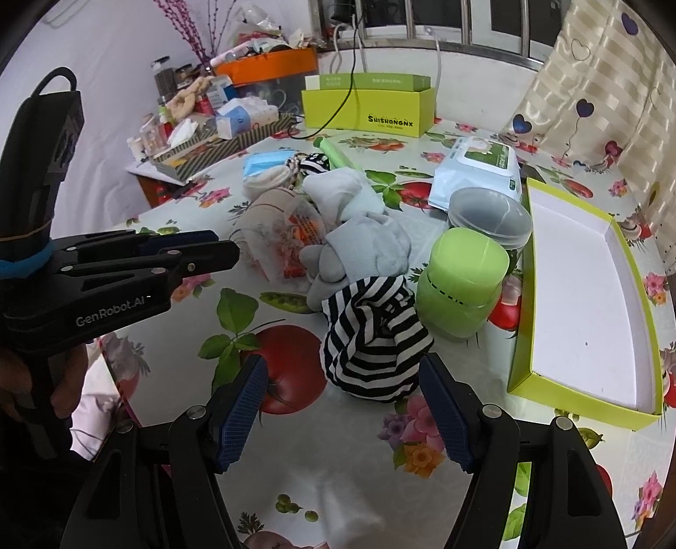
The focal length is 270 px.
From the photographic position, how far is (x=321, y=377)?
16.4 cm

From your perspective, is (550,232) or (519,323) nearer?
(519,323)

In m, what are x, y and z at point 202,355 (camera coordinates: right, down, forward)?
(-0.105, 0.062, 0.182)

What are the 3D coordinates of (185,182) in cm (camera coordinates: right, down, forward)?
(-30.9, -18.9, 45.8)

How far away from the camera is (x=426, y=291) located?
0.536ft

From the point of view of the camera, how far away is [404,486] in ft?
0.362

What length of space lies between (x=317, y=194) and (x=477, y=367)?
19.1cm

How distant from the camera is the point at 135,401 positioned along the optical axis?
15.3 cm

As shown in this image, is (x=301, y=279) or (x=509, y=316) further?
(x=301, y=279)

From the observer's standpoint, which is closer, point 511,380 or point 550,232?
point 511,380

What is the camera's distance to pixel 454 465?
0.114m

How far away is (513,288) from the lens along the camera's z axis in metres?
0.197

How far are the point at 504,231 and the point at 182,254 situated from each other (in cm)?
21.1

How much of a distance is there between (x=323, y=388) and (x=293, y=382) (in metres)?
0.021

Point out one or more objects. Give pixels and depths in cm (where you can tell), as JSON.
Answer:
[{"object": "wipes pack", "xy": [477, 170], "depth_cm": 22.5}, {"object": "clear tub", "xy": [490, 218]}, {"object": "black-and-white striped sock ball", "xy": [373, 340], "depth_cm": 15.0}, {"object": "shallow lime-green box lid", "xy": [586, 296]}, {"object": "green jar", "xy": [462, 283], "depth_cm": 13.5}]

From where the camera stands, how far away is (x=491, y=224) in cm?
17.2

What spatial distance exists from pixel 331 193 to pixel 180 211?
0.877ft

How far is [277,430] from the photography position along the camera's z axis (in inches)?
5.56
